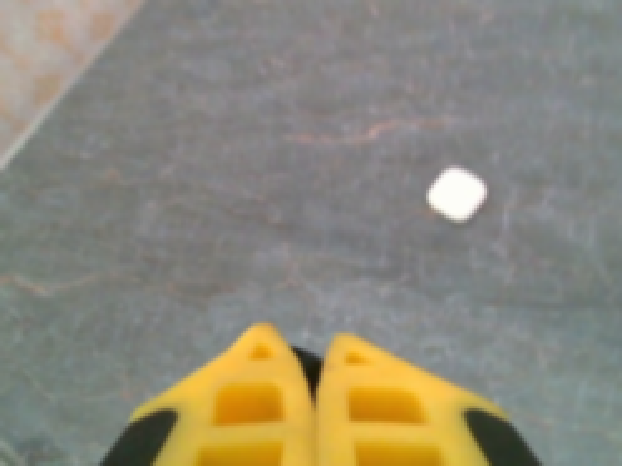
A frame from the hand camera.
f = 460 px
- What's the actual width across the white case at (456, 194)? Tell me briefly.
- It measures about 4.6 cm.
